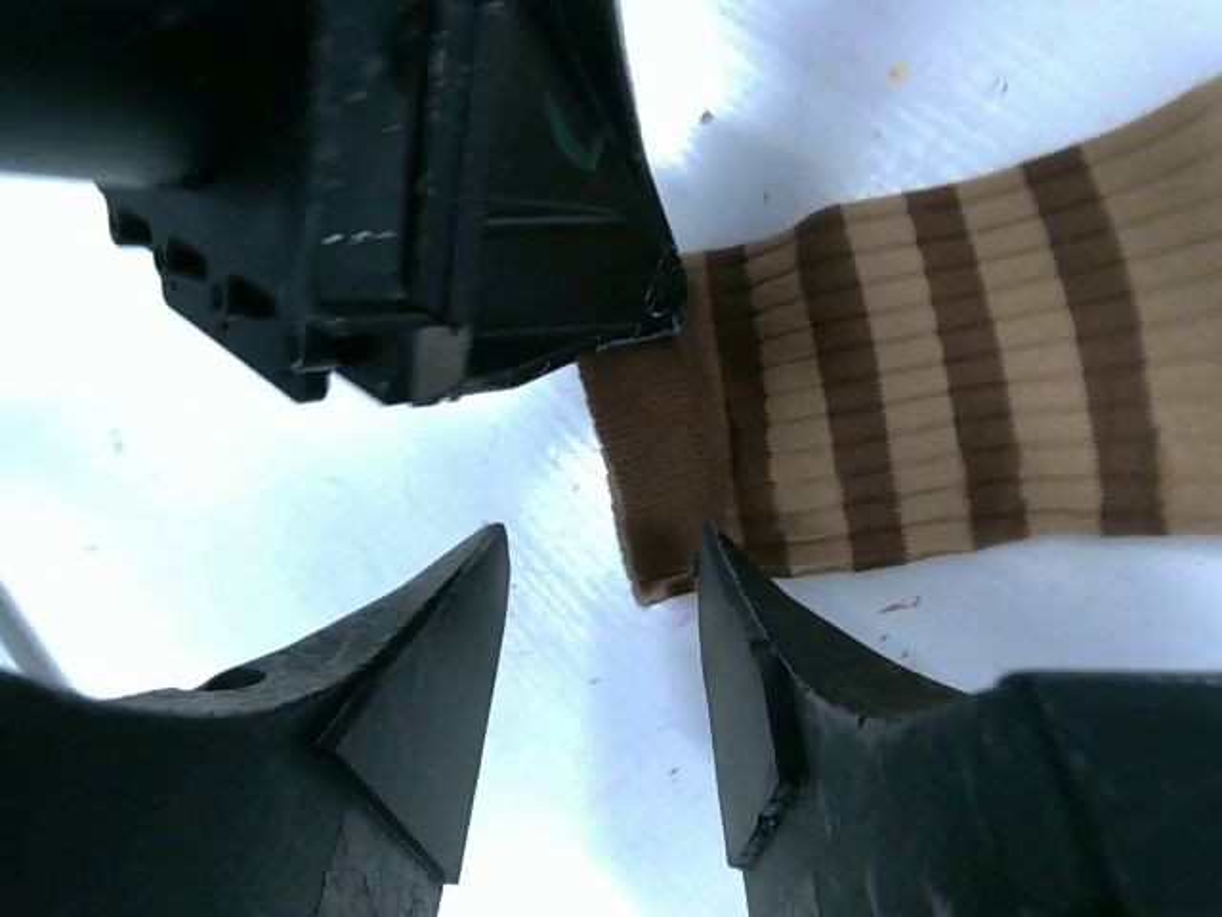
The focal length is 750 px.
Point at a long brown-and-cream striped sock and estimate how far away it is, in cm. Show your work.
Pixel: (974, 363)
Edges: (898, 196), (942, 552)
Apparent span = √((942 - 898)² + (552 - 196)²) = 359 px
True span ≈ 7.7 cm
Distance = focal length × true span / apparent span = 750 × 7.7 / 359 = 16.1 cm
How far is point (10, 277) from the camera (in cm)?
27.7
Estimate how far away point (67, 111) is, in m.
0.07
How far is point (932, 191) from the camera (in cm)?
16.0
